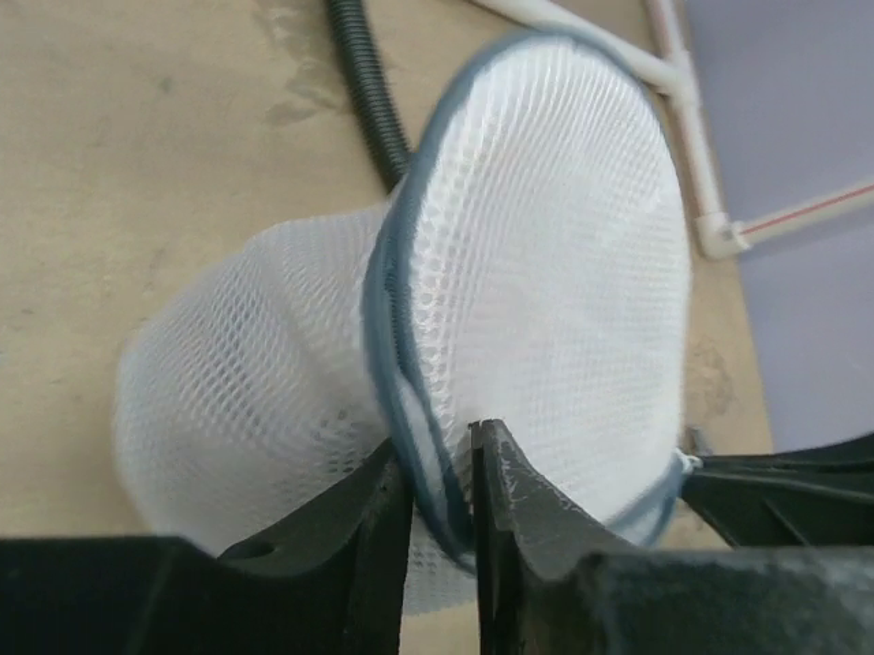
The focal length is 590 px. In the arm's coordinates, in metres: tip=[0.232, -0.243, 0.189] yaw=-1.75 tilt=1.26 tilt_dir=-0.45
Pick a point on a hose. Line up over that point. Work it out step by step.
Hose: pixel (359, 60)
Spot straight below the gripper: (220, 478)
Error right in the image ≈ 0.035 m
Error up in the image ≈ 0.248 m
Image right, in the arm's axes = (cos(yaw), sin(yaw)) = (cos(-1.75), sin(-1.75)) = (-0.178, -0.984)
Image up, in the arm's axes = (-sin(yaw), cos(yaw)) = (0.984, -0.178)
Move = error right · image right + error up · image up = 0.035 · (-0.178, -0.984) + 0.248 · (0.984, -0.178) = (0.238, -0.079) m
Target = tip + move = (0.232, -0.243) + (0.238, -0.079) = (0.470, -0.322) m
Distance to move = √(0.238² + (-0.079)²) = 0.251 m
Lined up before moving (within 0.02 m)? 0.251 ≥ 0.02, so no
